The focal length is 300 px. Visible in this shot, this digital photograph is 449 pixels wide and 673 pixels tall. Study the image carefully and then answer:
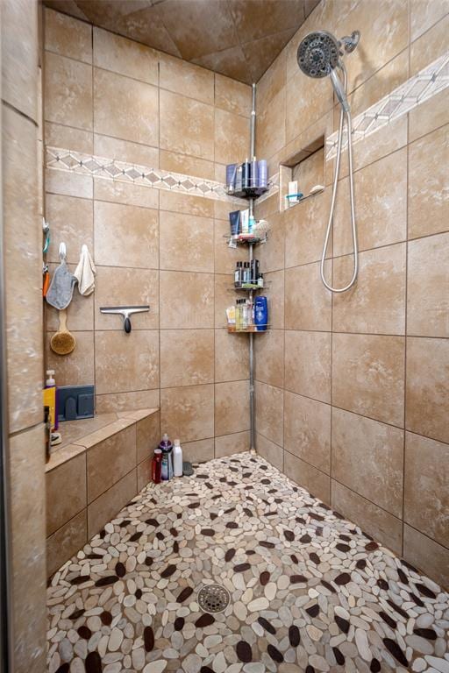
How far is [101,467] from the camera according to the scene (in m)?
1.44

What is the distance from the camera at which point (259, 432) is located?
2.19 meters

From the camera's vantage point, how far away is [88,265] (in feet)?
5.53

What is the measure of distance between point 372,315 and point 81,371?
1.58 metres

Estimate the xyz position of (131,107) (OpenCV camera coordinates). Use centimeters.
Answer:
(-57, -140, 180)

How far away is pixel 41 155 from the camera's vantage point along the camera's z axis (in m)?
1.52

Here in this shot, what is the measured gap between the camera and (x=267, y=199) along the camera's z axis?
2.03 metres

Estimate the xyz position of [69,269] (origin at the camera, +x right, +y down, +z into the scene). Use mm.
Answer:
(-879, -381, 1679)

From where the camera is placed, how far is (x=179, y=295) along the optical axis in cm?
197

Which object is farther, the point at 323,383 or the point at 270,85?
the point at 270,85

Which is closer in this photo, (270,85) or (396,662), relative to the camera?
(396,662)

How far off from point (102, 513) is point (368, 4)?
8.65 feet

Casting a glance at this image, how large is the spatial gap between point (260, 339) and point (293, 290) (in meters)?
0.47

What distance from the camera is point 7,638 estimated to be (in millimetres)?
342

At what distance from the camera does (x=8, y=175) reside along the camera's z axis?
0.34 m

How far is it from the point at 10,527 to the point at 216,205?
81.5 inches

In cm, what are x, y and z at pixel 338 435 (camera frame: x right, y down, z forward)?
(58, 50, 151)

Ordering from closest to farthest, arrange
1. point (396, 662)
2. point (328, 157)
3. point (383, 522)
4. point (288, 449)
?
point (396, 662)
point (383, 522)
point (328, 157)
point (288, 449)

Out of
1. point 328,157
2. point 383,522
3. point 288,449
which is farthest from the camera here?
point 288,449

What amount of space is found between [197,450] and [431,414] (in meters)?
1.44

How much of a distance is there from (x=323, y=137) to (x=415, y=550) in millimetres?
1994

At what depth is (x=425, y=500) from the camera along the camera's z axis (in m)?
1.14

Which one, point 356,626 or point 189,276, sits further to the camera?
point 189,276
